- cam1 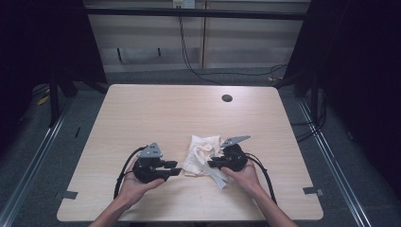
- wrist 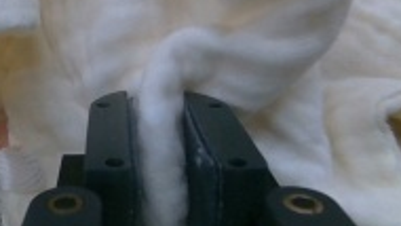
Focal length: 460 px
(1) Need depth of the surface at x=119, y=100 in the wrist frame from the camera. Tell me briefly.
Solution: Depth: 9.5 cm.
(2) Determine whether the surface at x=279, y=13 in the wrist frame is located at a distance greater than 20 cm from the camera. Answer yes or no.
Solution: No.
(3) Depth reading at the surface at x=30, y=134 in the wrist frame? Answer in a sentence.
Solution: The depth is 11.5 cm.
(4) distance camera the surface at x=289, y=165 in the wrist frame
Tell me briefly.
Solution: Looks like 9.7 cm.
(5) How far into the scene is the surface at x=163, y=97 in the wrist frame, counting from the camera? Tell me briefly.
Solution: 9.7 cm from the camera.
